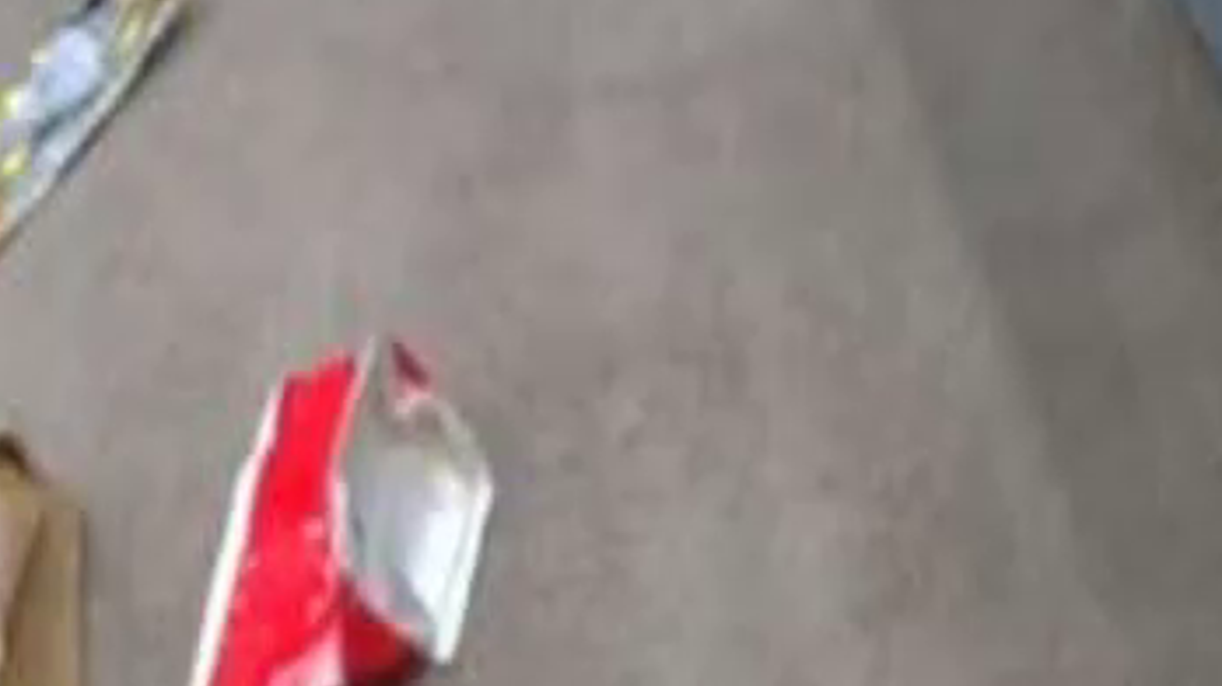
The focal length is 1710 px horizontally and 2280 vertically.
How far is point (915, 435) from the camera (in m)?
0.626
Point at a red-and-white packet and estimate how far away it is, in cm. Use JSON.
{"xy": [344, 579], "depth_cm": 59.6}
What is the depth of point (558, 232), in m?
0.745
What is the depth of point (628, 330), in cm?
69.8
